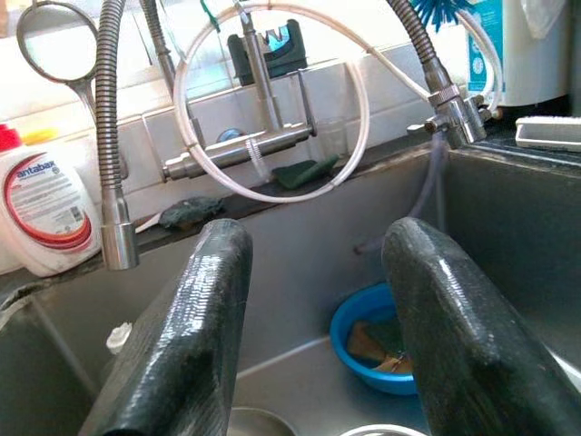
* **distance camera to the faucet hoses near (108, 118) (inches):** 10
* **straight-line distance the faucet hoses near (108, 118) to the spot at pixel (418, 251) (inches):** 10
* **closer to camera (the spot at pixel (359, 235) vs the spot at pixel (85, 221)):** spot at pixel (85, 221)
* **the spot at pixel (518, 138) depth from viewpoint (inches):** 15
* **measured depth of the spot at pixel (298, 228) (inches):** 18
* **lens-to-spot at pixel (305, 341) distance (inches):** 20
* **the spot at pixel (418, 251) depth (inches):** 3
